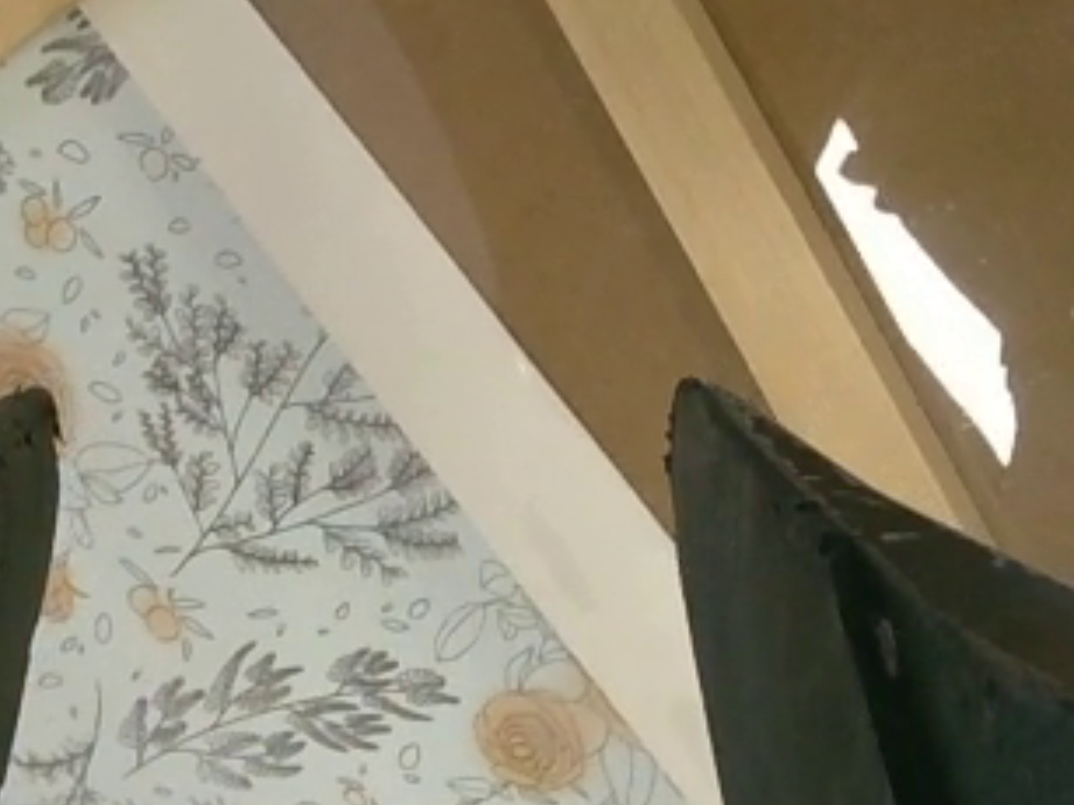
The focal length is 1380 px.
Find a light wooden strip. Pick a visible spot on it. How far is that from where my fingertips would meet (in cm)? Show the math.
Where the fingertips would meet: at (359, 424), depth: about 14.9 cm
Light wooden strip: at (718, 169), depth: about 25.0 cm
Ahead = object depth - fingertip depth = 25.0 - 14.9 = 10.1 cm
Right of the fingertips: about 6.4 cm
Down from the fingertips: about -3.3 cm
Distance = sqrt(ahead^2 + right^2 + down^2) = sqrt(10.1^2 + 6.4^2 + (-3.3)^2) = 12.4 cm
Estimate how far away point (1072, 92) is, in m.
0.23
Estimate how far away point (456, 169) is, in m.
0.29
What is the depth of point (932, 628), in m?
0.08
